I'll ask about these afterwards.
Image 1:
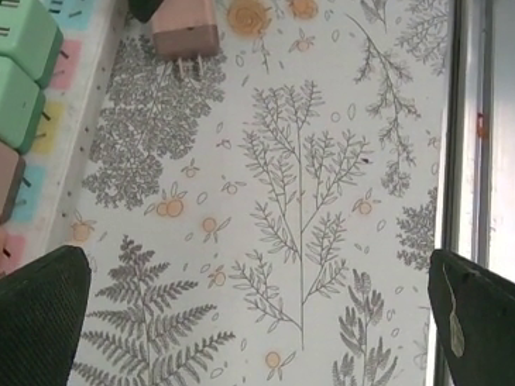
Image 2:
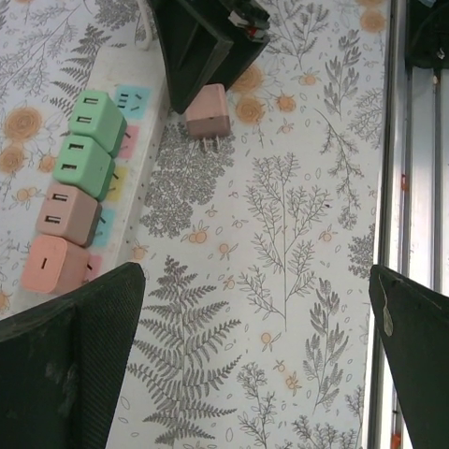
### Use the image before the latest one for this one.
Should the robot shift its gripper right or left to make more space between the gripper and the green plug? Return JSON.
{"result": "right"}

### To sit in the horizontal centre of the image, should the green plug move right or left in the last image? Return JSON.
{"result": "right"}

